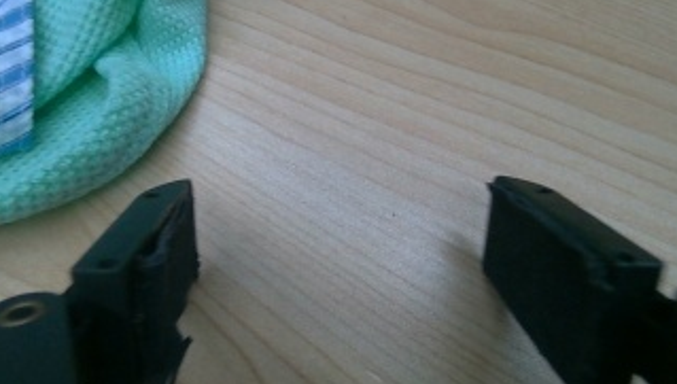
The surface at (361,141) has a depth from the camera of 12.3 cm.
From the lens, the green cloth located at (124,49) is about 12.1 cm away.
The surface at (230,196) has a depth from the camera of 11.3 cm.
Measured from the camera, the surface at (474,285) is 10.7 cm away.
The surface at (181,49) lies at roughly 12.6 cm from the camera.
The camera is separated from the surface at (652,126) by 13.0 cm.
